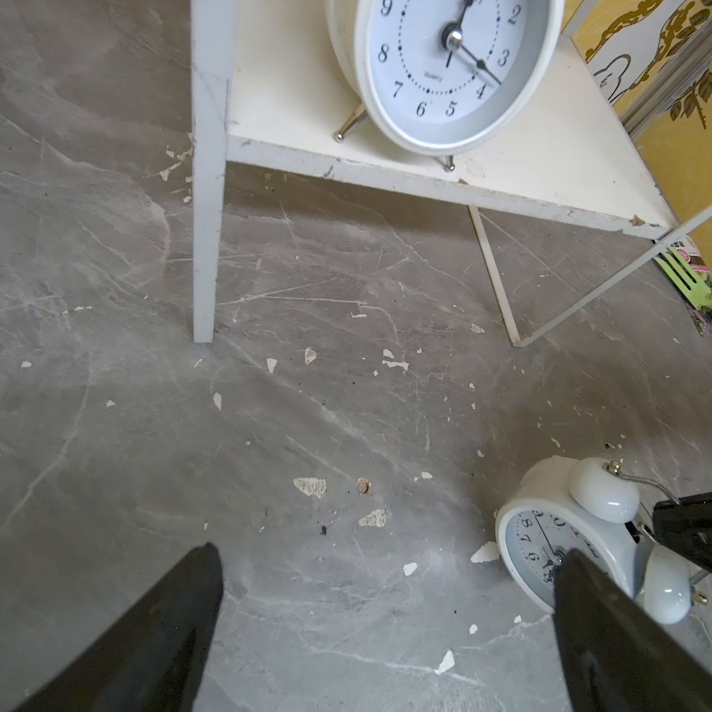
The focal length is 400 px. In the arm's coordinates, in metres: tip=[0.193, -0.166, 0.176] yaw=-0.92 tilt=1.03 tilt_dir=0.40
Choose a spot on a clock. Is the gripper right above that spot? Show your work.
Clock: pixel (441, 63)
Spot straight below the gripper: (268, 576)
Offset right in the picture ≈ 0.012 m
Offset up in the picture ≈ 0.156 m
Picture right, in the arm's axes = (cos(yaw), sin(yaw)) = (cos(-0.92), sin(-0.92)) = (0.606, -0.796)
Picture up, in the arm's axes = (-sin(yaw), cos(yaw)) = (0.796, 0.606)
Move = offset right × picture right + offset up × picture up = 0.012 × (0.606, -0.796) + 0.156 × (0.796, 0.606) = (0.131, 0.085) m
New position = tip + move = (0.193, -0.166) + (0.131, 0.085) = (0.324, -0.081) m
Distance to move = √(0.131² + 0.085²) = 0.156 m
Lined up (within 0.02 m)? 0.156 ≥ 0.02, so no
